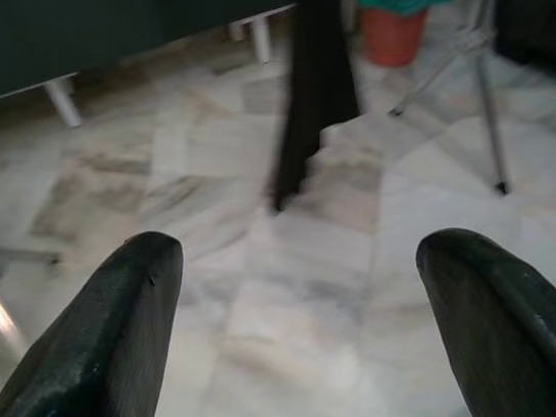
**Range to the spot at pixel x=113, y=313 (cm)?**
6.3

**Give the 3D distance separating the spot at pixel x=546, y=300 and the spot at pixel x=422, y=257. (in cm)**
3.6

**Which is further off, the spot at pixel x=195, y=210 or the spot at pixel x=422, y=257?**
spot at pixel x=195, y=210

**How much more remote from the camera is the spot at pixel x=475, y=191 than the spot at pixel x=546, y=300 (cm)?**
94.2

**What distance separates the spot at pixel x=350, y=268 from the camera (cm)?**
90.0

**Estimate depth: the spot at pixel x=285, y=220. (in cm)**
100.7

